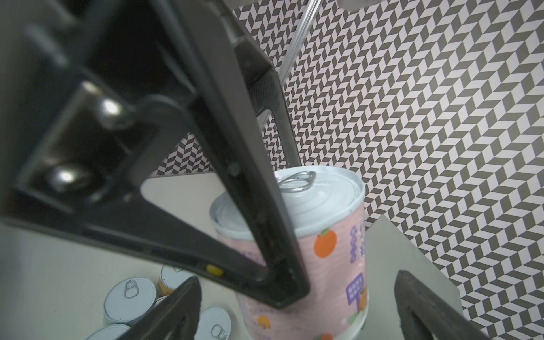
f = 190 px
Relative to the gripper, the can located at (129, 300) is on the left.
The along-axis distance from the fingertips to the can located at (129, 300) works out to 0.156 metres.
